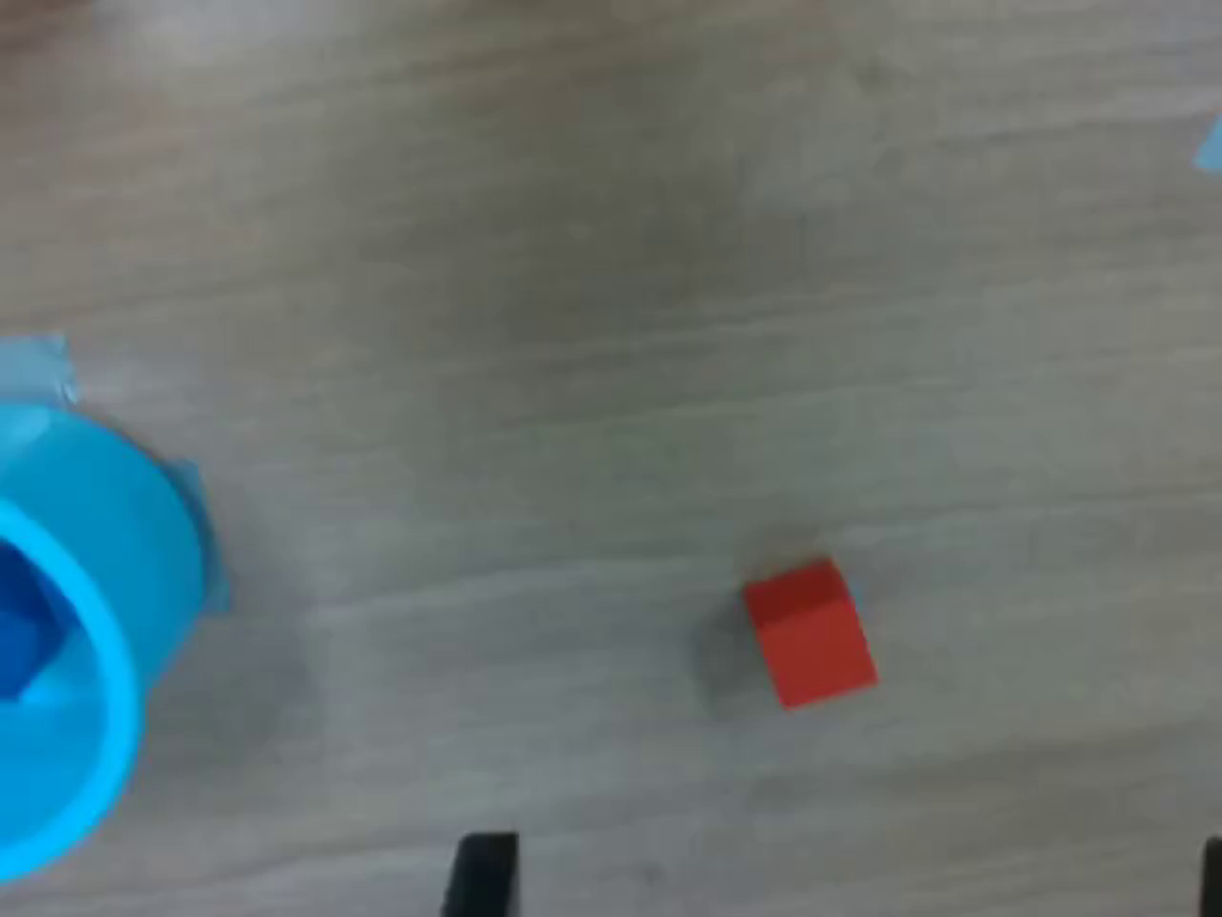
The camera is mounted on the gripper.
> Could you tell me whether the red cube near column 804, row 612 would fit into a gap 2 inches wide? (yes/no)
yes
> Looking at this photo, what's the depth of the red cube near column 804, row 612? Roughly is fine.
29 centimetres
